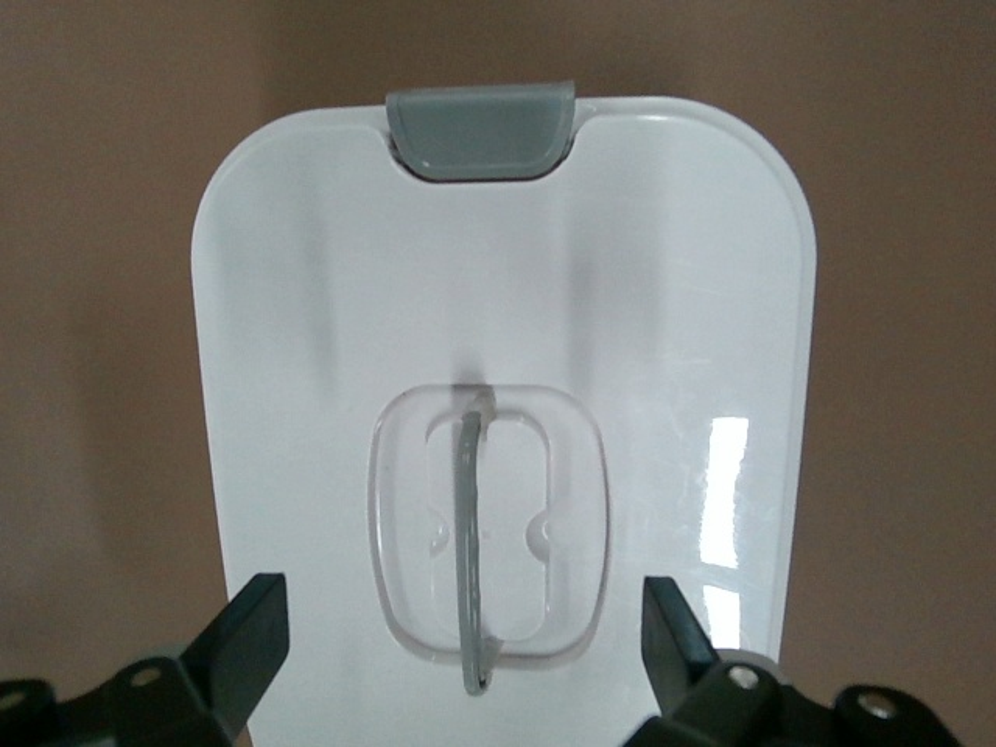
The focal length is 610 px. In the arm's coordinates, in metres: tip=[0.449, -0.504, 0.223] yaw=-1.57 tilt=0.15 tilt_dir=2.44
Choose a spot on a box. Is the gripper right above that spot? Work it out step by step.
Box: pixel (654, 294)
Spot straight below the gripper: (496, 495)
Gap right in the picture ≈ 0.058 m
Gap up in the picture ≈ 0.080 m
Picture right, in the arm's axes = (cos(yaw), sin(yaw)) = (cos(-1.57), sin(-1.57)) = (0.001, -1.000)
Picture up, in the arm's axes = (-sin(yaw), cos(yaw)) = (1.000, 0.001)
Move = gap right * picture right + gap up * picture up = 0.058 * (0.001, -1.000) + 0.080 * (1.000, 0.001) = (0.080, -0.058) m
New position = tip + move = (0.449, -0.504) + (0.080, -0.058) = (0.529, -0.562) m
Distance to move = sqrt(0.080^2 + (-0.058)^2) = 0.099 m
Lined up (within 0.02 m)? 0.099 >= 0.02, so no
